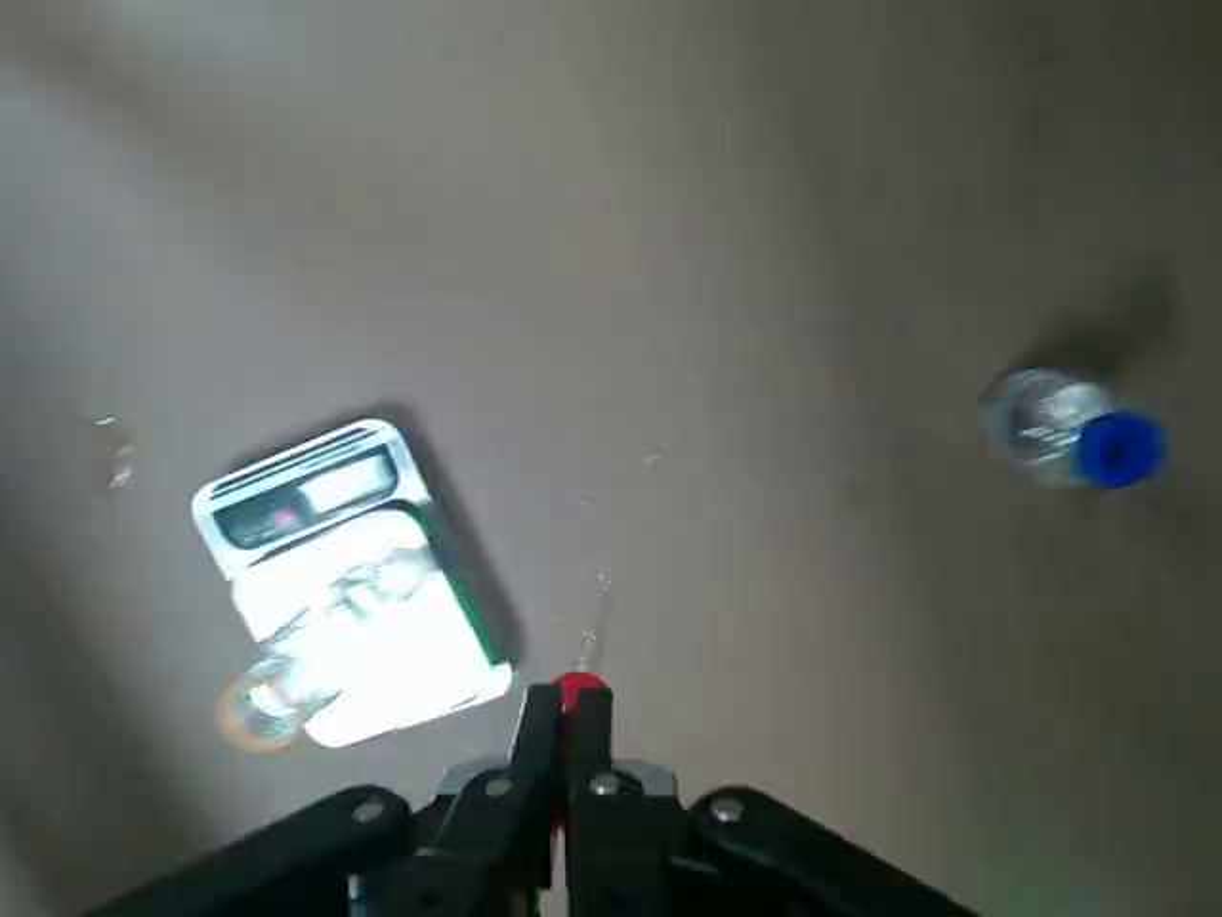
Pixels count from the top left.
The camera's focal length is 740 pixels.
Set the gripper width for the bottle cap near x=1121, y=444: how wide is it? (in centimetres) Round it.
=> 4 centimetres.
